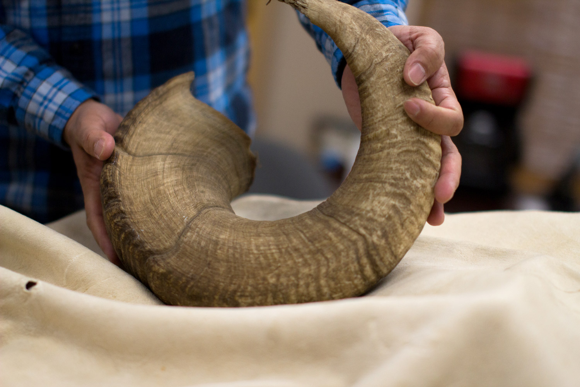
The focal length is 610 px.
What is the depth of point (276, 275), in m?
0.593
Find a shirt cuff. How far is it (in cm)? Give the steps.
Position in the image: (50, 103)
Endpoints: (31, 130), (70, 74)
Apparent span = sqrt((70 - 31)^2 + (130 - 74)^2) = 68 px
Actual span: about 9.5 cm
Distance = focal length * actual span / apparent span = 610 * 9.5 / 68 = 85.2 cm
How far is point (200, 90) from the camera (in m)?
1.084
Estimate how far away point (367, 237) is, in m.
0.599
